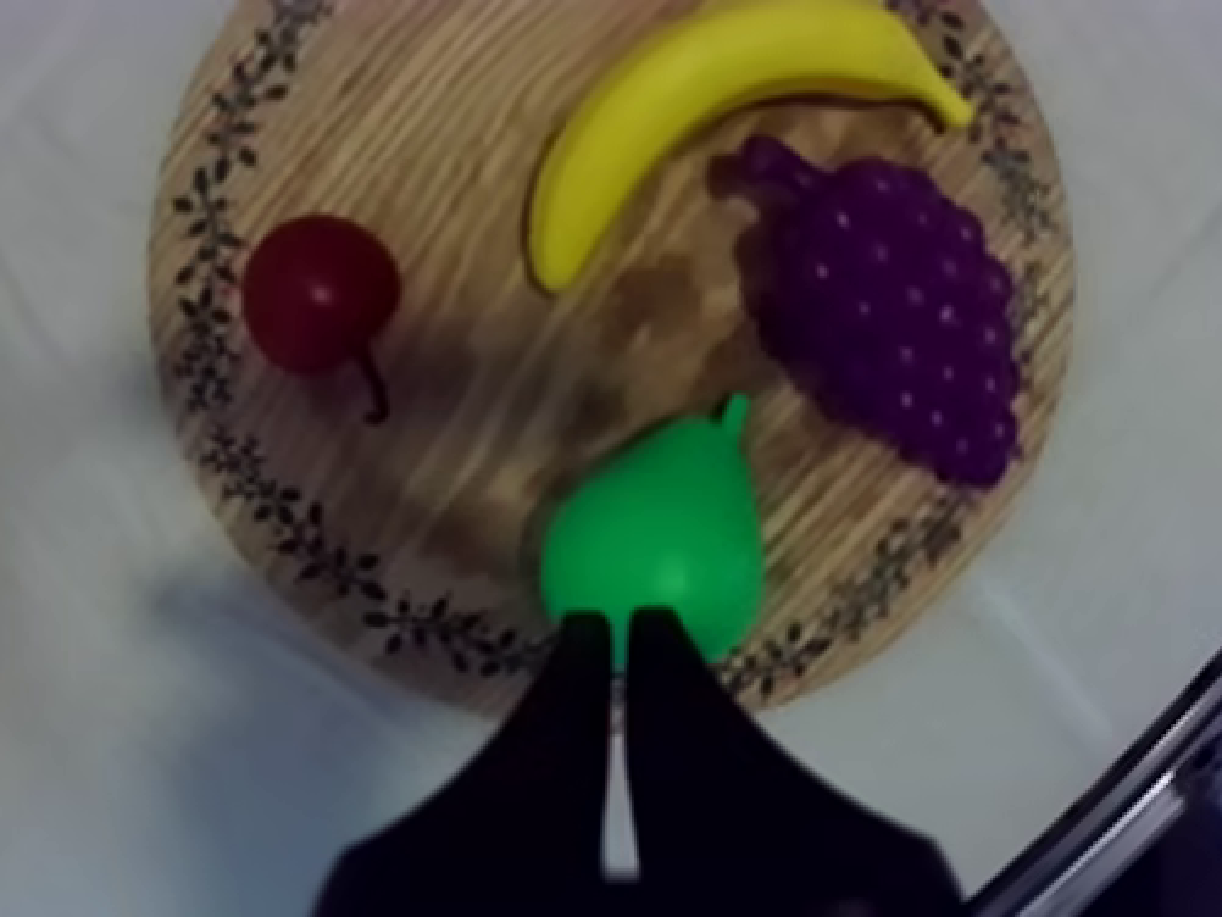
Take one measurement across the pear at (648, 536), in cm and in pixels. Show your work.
Actual span: about 6.8 cm
Edge pixels: (543, 546), (759, 526)
Span in pixels = sqrt((759 - 543)^2 + (546 - 526)^2) = 217 px
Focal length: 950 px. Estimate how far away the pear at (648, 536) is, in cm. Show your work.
Depth = focal length * actual span / span in pixels = 950 * 6.8 / 217 = 29.8 cm
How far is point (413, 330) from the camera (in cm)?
32.6
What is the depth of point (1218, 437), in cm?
34.1
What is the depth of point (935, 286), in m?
0.281
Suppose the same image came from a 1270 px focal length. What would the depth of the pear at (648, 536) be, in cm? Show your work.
Depth = focal length * actual span / span in pixels = 1270 * 6.8 / 217 = 39.8 cm
